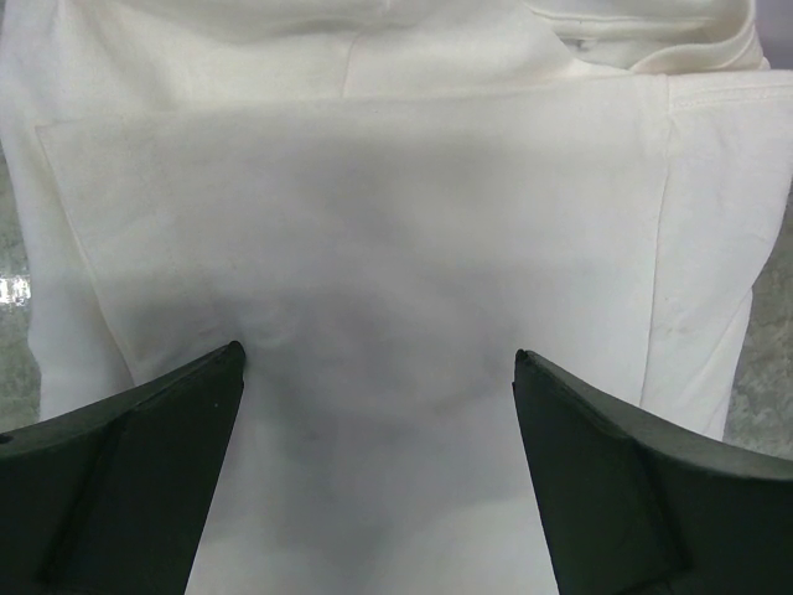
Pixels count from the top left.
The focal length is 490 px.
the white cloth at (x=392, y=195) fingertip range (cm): 5.6
